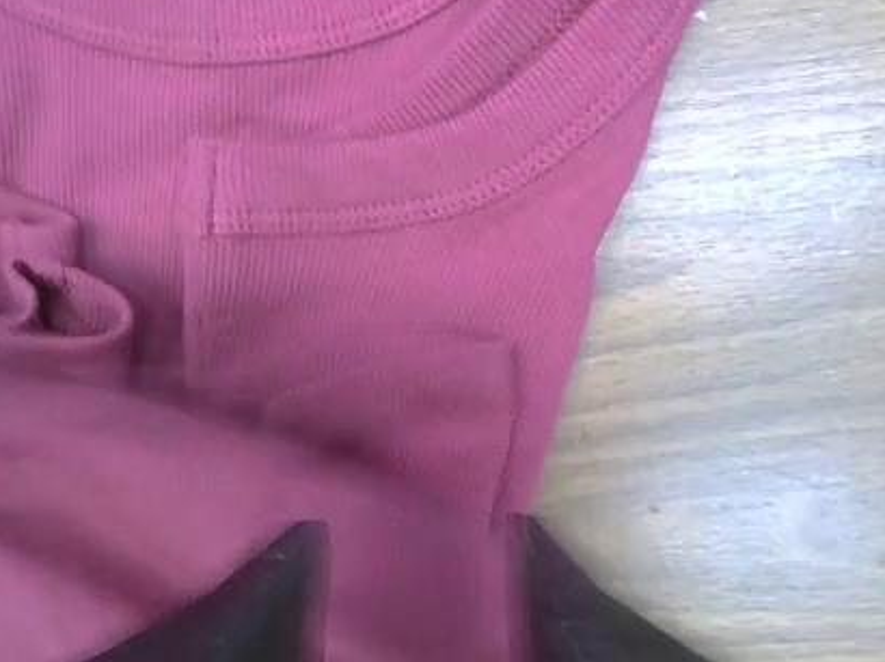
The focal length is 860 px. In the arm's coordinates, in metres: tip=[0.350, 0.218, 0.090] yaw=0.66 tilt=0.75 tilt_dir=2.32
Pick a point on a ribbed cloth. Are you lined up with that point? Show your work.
Ribbed cloth: at (178, 223)
Where the gripper would land if it went straight down: (437, 492)
Error right in the picture ~ -0.058 m
Error up in the picture ~ 0.060 m
Picture right, in the arm's axes = (cos(yaw), sin(yaw)) = (cos(0.66), sin(0.66)) = (0.790, 0.613)
Picture up, in the arm's axes = (-sin(yaw), cos(yaw)) = (-0.613, 0.790)
Move = error right * picture right + error up * picture up = -0.058 * (0.790, 0.613) + 0.060 * (-0.613, 0.790) = (-0.083, 0.012) m
New position = tip + move = (0.350, 0.218) + (-0.083, 0.012) = (0.267, 0.230) m
Length of the move = sqrt((-0.083)**2 + 0.012**2) = 0.084 m
Lined up (within 0.02 m)? 0.084 >= 0.02, so no
